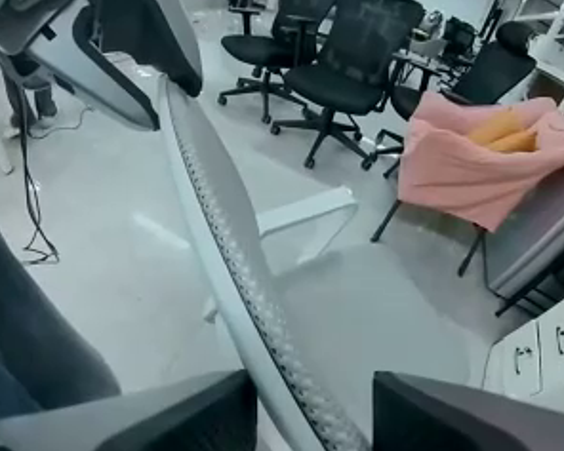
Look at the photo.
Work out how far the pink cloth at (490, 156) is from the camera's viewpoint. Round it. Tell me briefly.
The pink cloth at (490, 156) has a depth from the camera of 91 cm.
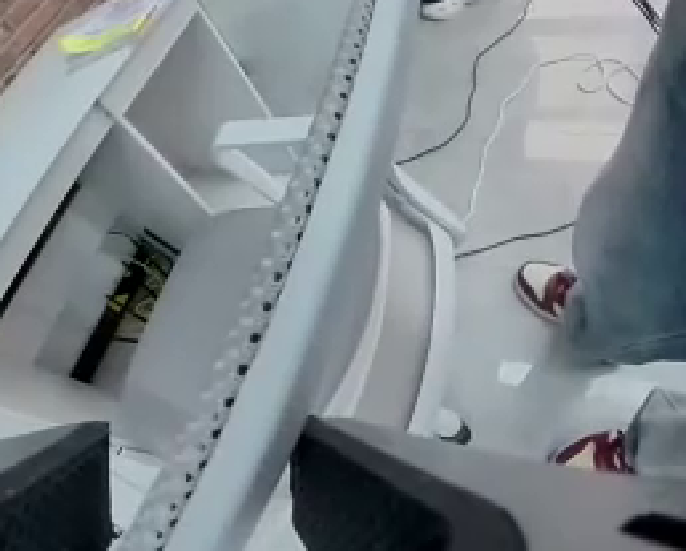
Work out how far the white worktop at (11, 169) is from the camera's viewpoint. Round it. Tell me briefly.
The white worktop at (11, 169) has a depth from the camera of 47 cm.
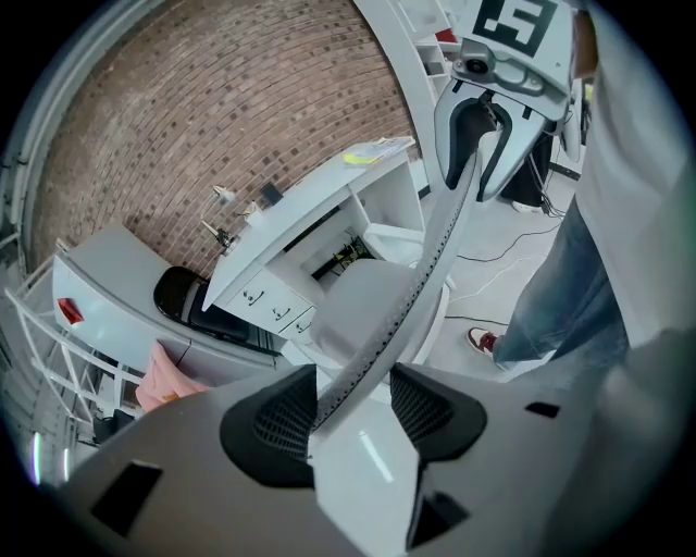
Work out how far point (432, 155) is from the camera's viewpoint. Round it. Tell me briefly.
Point (432, 155) has a depth from the camera of 109 cm.
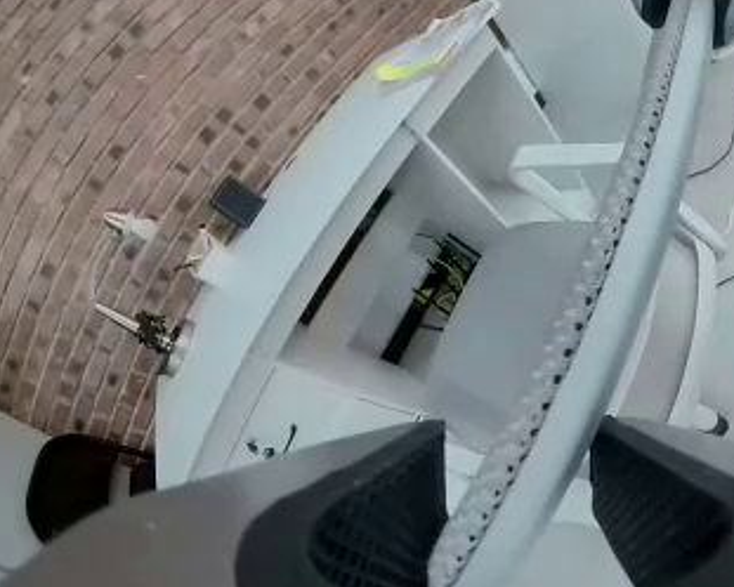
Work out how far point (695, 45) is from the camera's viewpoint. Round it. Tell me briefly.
Point (695, 45) has a depth from the camera of 7 cm.
